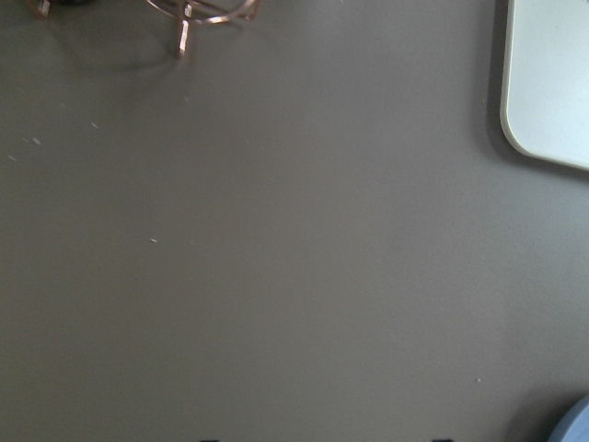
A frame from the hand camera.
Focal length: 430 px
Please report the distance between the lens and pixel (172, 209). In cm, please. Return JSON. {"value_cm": 30.6}
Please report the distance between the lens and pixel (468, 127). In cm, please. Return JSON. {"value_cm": 38.4}
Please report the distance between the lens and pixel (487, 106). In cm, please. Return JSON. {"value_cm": 39.1}
